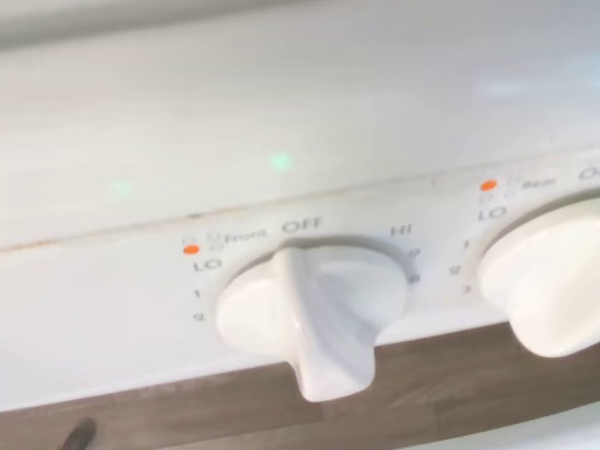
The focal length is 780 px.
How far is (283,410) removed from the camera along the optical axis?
3.448 feet

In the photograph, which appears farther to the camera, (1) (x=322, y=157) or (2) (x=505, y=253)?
(2) (x=505, y=253)

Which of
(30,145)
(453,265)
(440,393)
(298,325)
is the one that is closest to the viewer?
(30,145)

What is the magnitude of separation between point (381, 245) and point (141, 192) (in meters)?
0.06

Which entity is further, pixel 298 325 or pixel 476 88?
pixel 298 325

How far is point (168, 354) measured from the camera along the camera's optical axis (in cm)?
22.5

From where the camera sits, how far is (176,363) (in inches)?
9.09

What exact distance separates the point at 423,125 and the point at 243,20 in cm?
4.2

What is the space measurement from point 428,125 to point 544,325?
79 mm

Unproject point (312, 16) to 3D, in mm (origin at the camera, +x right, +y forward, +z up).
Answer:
(2, 151, 41)

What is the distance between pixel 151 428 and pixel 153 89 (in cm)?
95.1

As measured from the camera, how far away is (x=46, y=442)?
103.9 cm

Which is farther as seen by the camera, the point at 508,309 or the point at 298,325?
the point at 508,309

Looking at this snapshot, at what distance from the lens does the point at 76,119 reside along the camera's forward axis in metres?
0.15

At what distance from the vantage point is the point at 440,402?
1071 mm

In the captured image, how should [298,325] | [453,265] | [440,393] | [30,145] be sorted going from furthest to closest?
[440,393]
[453,265]
[298,325]
[30,145]

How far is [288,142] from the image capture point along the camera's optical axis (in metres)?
0.16

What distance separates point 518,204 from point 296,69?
7.1 cm

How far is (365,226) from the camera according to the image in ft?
0.61

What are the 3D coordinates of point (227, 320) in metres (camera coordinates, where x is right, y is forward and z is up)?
(-0.018, 0.199, -0.024)

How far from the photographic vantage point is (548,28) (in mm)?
154

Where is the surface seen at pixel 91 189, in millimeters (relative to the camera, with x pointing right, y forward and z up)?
(-42, 156, 7)

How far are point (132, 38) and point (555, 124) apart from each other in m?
0.09
